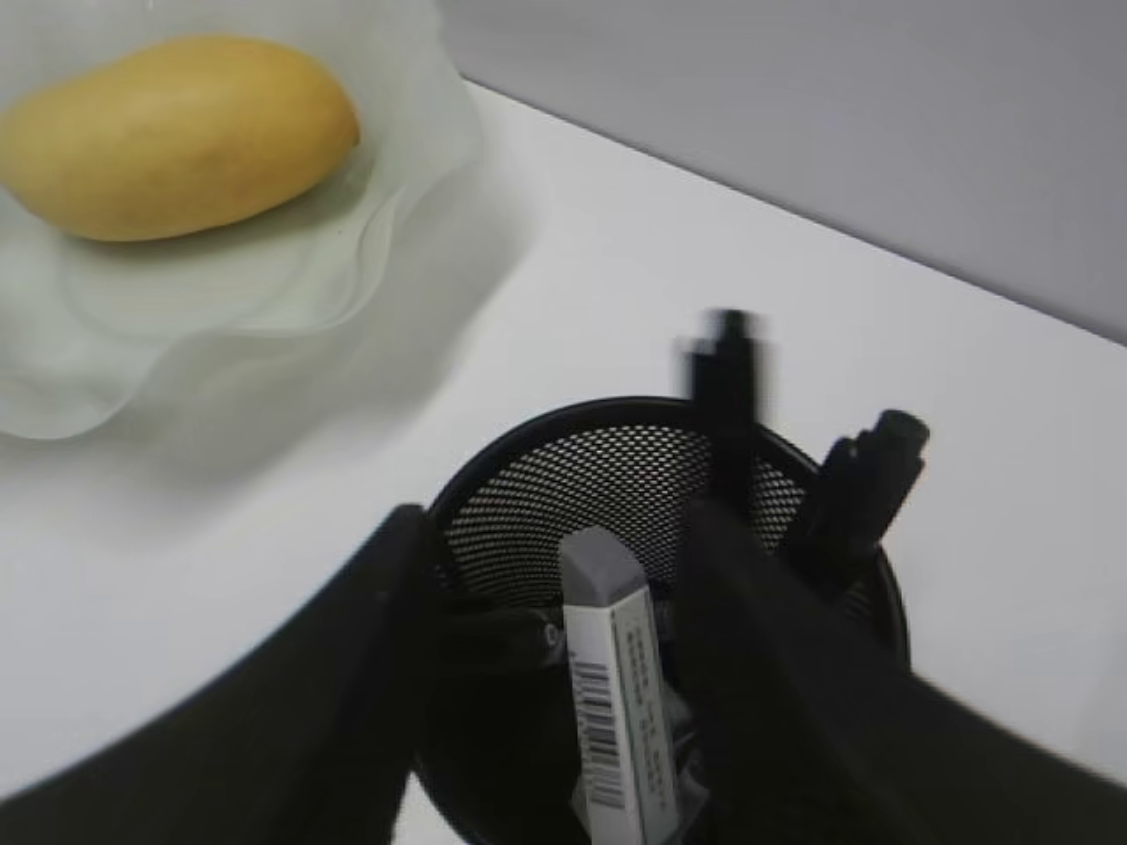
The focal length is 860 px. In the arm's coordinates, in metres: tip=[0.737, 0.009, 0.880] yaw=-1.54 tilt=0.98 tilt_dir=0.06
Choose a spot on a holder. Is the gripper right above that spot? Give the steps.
Holder: at (529, 440)
Going straight down, the gripper lands at: (569, 725)
Error right in the image ≈ -0.006 m
Error up in the image ≈ 0.035 m
Image right, in the arm's axes = (cos(yaw), sin(yaw)) = (cos(-1.54), sin(-1.54)) = (0.031, -1.000)
Image up, in the arm's axes = (-sin(yaw), cos(yaw)) = (1.000, 0.031)
Move = error right × image right + error up × image up = -0.006 × (0.031, -1.000) + 0.035 × (1.000, 0.031) = (0.035, 0.007) m
Goal = tip + move = (0.737, 0.009) + (0.035, 0.007) = (0.772, 0.016) m
Distance to move = √(0.035² + 0.007²) = 0.036 m
Lined up (within 0.02 m)? 0.036 ≥ 0.02, so no
